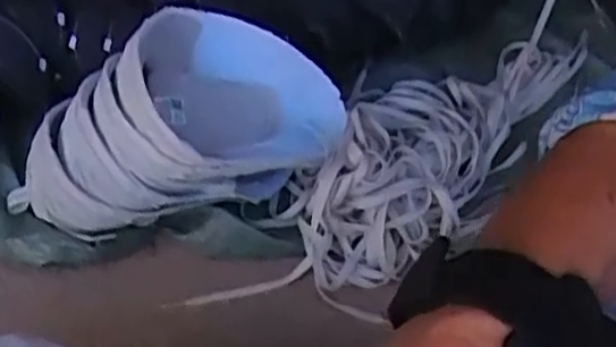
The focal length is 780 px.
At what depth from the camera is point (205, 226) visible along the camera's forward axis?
675 millimetres

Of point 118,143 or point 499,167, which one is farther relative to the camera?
point 499,167

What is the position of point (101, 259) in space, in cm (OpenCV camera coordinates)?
(-17.4, 7.2, 65.4)

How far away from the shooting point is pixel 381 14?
715mm

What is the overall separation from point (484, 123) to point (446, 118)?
3.6 centimetres

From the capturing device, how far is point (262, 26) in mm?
655

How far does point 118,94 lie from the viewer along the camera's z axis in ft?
2.04

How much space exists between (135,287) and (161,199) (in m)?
0.09

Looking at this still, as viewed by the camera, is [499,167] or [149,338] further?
[499,167]

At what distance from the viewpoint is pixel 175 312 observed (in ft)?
2.10

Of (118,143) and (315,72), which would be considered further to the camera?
(315,72)

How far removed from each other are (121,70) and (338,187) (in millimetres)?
200

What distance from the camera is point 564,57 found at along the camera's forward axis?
0.77 m

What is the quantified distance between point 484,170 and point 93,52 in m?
0.37

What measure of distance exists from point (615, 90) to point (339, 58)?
509 millimetres

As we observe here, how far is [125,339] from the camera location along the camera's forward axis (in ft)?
2.08

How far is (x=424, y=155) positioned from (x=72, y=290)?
325mm

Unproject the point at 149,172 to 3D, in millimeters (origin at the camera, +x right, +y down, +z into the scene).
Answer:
(-126, 0, 614)

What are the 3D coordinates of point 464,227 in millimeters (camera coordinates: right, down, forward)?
(138, 48, 686)

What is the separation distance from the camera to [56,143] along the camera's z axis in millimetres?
648

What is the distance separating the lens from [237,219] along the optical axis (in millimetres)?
676
